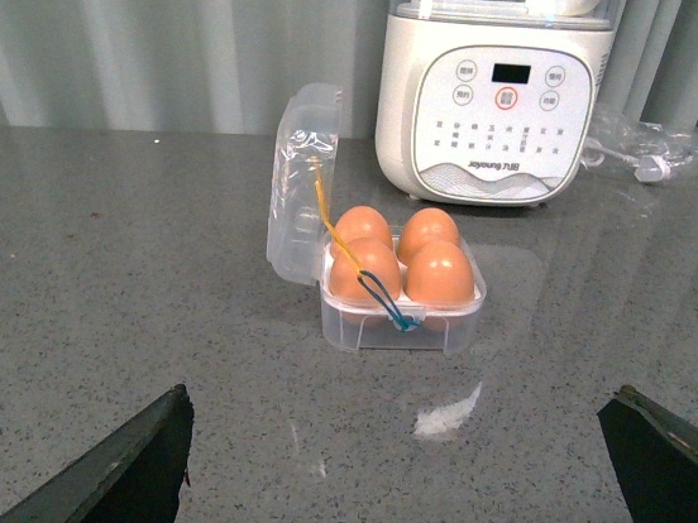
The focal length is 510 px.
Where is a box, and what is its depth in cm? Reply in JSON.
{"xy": [297, 246], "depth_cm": 27.7}
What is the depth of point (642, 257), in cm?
43.9
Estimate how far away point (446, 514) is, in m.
0.22
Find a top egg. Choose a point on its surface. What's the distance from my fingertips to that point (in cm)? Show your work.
Where the fingertips would meet: at (396, 404), depth: about 10.2 cm
Top egg: at (430, 224), depth: about 33.1 cm
Forward = object depth - fingertip depth = 33.1 - 10.2 = 22.9 cm
Right of the fingertips: about 4.3 cm
Down from the fingertips: about -7.0 cm
Straight-line distance = sqrt(forward^2 + right^2 + down^2) = sqrt(22.9^2 + 4.3^2 + (-7.0)^2) = 24.3 cm
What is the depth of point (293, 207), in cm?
26.2
